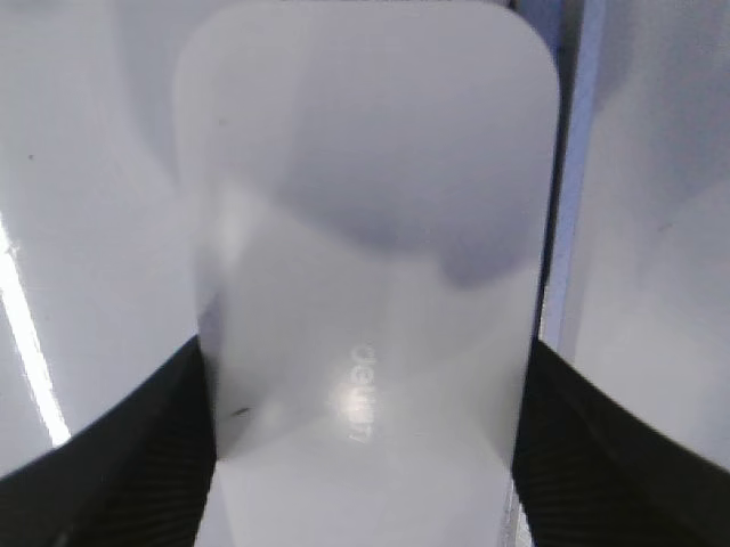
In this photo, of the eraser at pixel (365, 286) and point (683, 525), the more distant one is the eraser at pixel (365, 286).
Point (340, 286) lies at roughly 0.094 m from the camera.
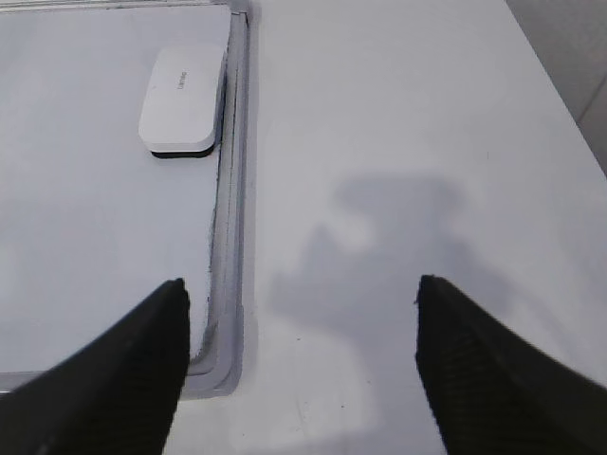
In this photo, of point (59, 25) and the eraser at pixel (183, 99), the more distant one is point (59, 25).
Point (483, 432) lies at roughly 0.084 m from the camera.
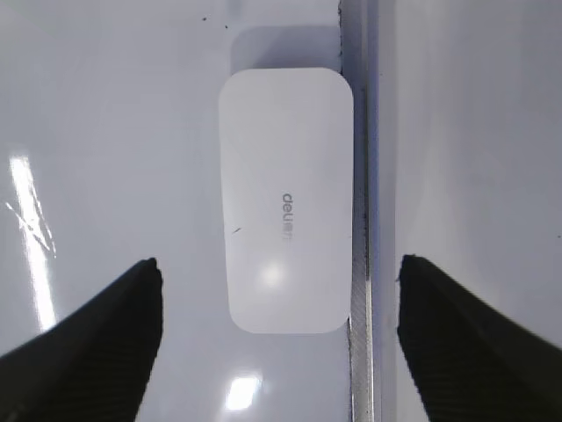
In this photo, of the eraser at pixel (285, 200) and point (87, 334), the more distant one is the eraser at pixel (285, 200).
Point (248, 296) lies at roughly 0.222 m from the camera.
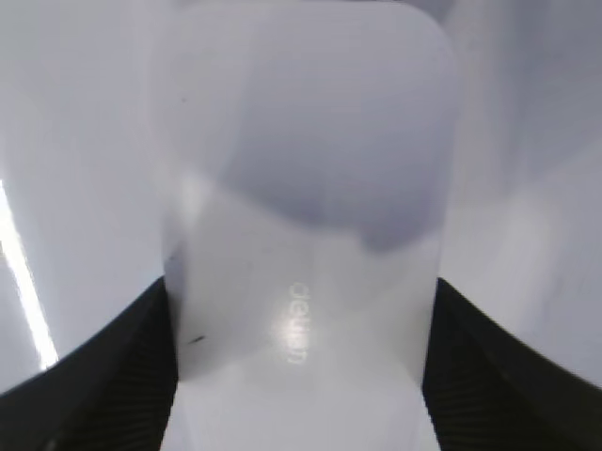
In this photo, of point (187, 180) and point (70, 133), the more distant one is point (70, 133).
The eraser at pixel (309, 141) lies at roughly 0.089 m from the camera.
